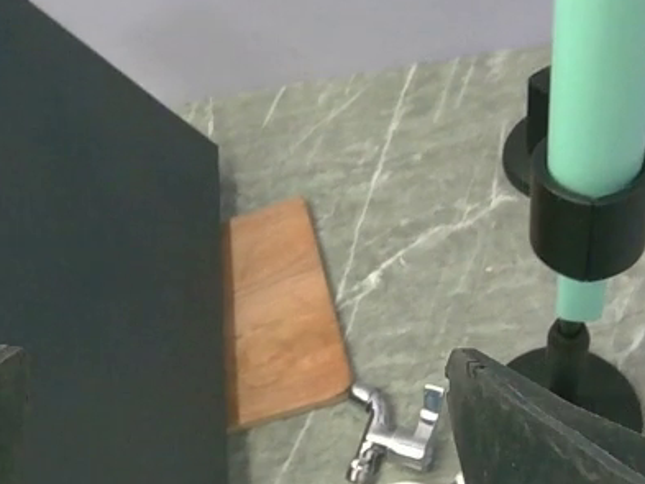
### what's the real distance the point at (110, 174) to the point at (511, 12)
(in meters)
around 0.438 meters

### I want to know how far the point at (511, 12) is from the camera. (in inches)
around 29.5 inches

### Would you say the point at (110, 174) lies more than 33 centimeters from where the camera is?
yes

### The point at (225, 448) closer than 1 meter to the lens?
yes

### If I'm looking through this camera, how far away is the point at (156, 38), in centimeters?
around 79.3 centimeters

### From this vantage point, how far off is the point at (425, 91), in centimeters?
around 77.8 centimeters

